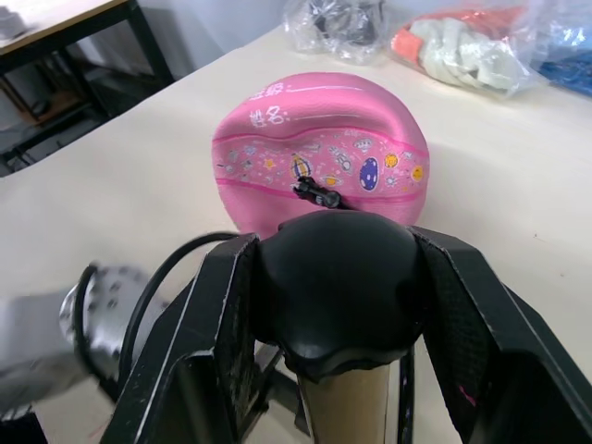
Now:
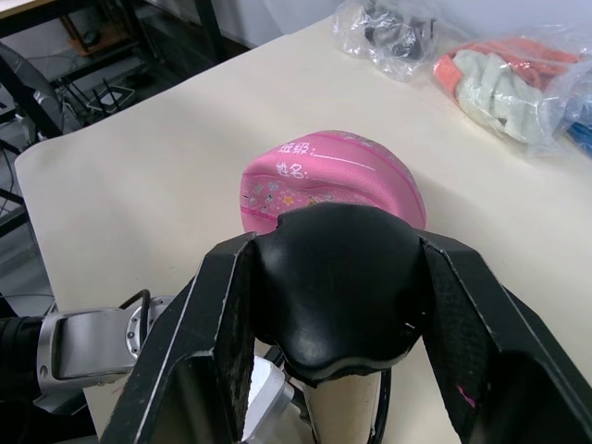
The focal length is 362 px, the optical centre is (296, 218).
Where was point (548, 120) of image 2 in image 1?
[520, 57]
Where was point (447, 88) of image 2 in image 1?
[409, 58]
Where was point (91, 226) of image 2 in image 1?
[45, 253]
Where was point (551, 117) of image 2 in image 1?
[522, 54]
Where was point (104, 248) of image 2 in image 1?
[62, 273]
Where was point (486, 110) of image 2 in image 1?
[455, 63]
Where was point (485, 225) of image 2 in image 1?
[484, 168]
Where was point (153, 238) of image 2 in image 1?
[119, 251]
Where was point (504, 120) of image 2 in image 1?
[475, 72]
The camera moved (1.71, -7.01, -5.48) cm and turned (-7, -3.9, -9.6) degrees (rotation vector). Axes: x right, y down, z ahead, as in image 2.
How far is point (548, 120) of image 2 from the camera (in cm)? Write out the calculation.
Same point in image 1: (520, 57)
Lens distortion: small
Corrected for the turn = (520, 57) rotated by (7, 3.9, 9.6) degrees = (602, 39)
Parallax in y = 39 − 120 = -81 px
Pixels from centre = 39 − 218 = -179 px
Depth = (focal length × move down − pixels from centre × move ahead) / parallax = (362 × (-7.01) − (-179) × (-5.48)) / (-81) = (-2537.62 − 980.92) / (-81) = -3518.54 / (-81) = 43.4 cm
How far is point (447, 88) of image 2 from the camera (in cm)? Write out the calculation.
Same point in image 1: (409, 58)
Lens distortion: small
Corrected for the turn = (409, 58) rotated by (7, 3.9, 9.6) degrees = (476, 22)
Parallax in y = 22 − 88 = -66 px
Pixels from centre = 22 − 218 = -196 px
Depth = (focal length × move down − pixels from centre × move ahead) / parallax = (362 × (-7.01) − (-196) × (-5.48)) / (-66) = (-2537.62 − 1074.08) / (-66) = -3611.7 / (-66) = 54.7 cm
